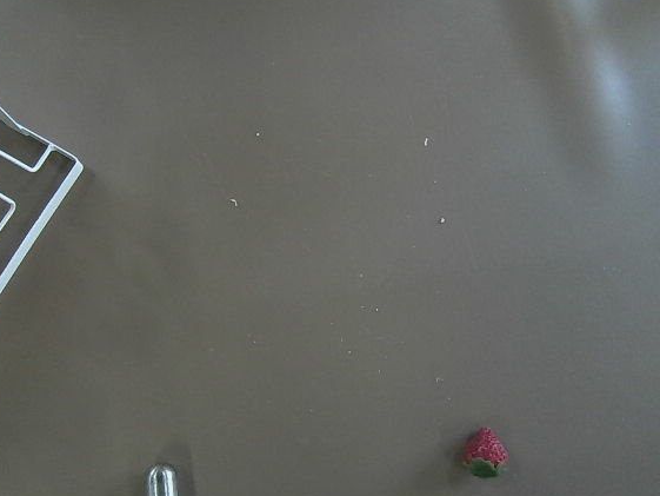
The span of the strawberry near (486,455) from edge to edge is 0.032m.
